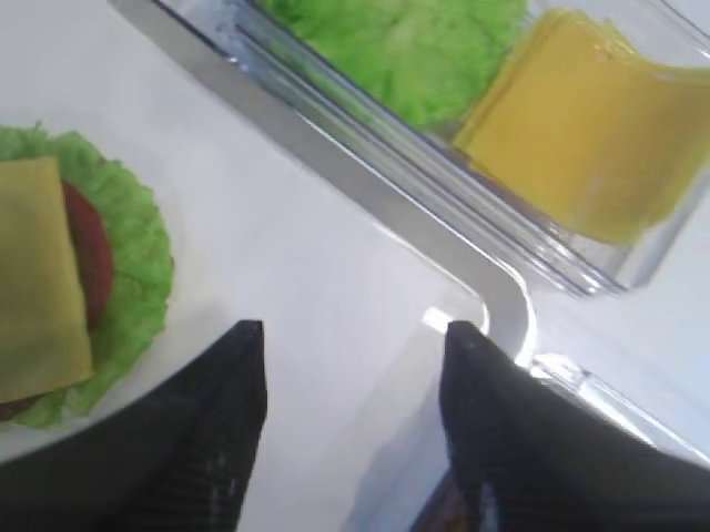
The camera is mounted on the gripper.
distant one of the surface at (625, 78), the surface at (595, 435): The surface at (625, 78).
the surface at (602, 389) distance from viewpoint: 218mm.
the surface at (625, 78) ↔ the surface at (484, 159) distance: 77mm.
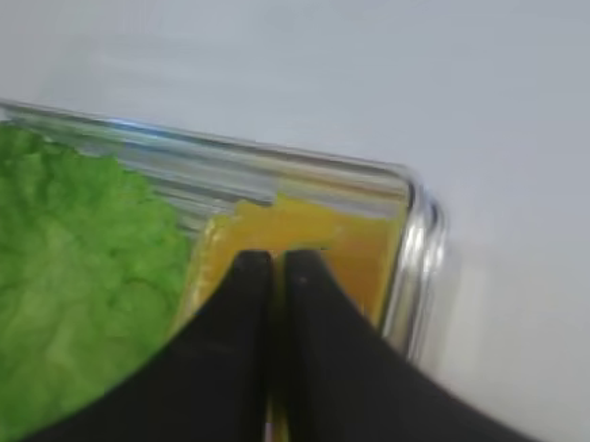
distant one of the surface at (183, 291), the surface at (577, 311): The surface at (183, 291).
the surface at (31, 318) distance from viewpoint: 263mm.
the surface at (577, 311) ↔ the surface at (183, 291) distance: 133mm.
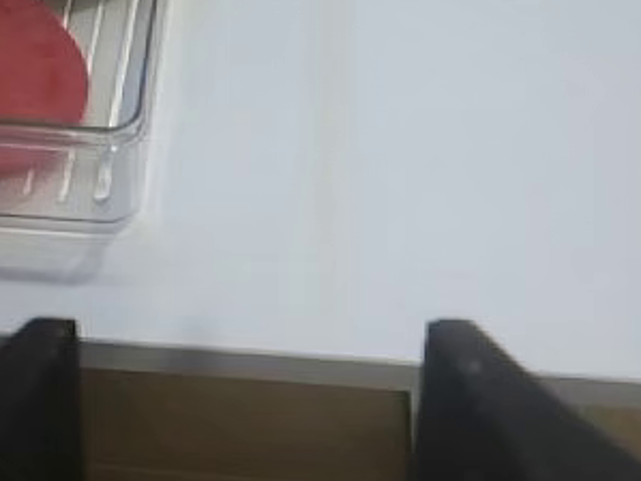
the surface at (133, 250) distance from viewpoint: 310mm.
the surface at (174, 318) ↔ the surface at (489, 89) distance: 136mm.
